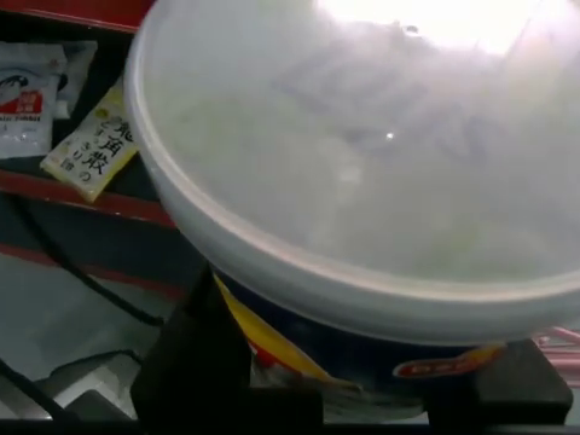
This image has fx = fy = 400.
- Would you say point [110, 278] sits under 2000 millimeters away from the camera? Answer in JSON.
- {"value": true}
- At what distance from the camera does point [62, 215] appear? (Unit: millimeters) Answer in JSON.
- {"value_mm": 1085}
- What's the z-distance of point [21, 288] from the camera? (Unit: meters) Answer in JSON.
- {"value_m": 1.089}
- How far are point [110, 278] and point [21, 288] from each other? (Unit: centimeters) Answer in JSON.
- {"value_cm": 26.8}
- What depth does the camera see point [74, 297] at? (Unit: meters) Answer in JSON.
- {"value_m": 1.080}
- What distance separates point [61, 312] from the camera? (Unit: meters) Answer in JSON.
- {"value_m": 1.070}
